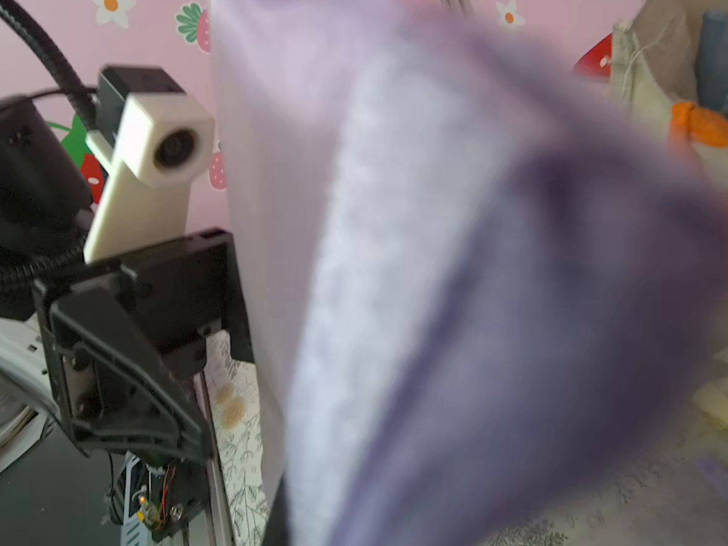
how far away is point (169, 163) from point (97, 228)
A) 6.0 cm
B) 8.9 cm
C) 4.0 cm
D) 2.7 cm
C)
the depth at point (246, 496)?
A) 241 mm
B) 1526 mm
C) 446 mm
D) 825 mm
C)
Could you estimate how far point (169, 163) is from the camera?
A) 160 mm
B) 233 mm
A)
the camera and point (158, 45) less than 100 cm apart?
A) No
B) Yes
B)
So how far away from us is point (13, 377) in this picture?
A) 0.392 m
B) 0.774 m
A)
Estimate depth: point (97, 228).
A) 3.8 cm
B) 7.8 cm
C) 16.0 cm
C)
